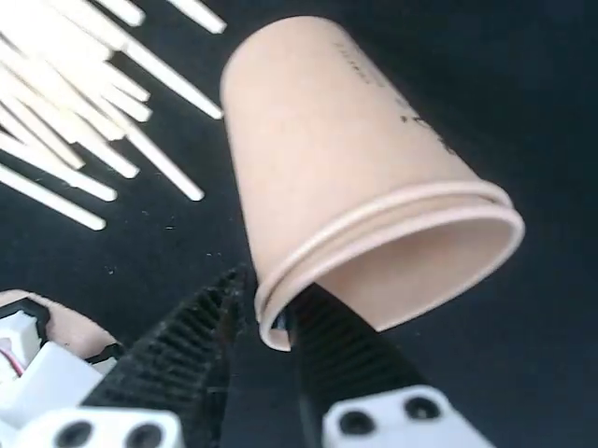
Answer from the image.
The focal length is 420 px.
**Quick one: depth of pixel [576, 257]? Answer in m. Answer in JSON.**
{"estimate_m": 0.213}

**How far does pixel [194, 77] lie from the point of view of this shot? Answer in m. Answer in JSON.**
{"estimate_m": 0.177}

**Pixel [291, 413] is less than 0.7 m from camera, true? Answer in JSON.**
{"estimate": true}

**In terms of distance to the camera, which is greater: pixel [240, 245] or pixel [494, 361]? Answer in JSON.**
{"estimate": "pixel [494, 361]"}

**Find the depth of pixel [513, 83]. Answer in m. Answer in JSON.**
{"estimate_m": 0.177}

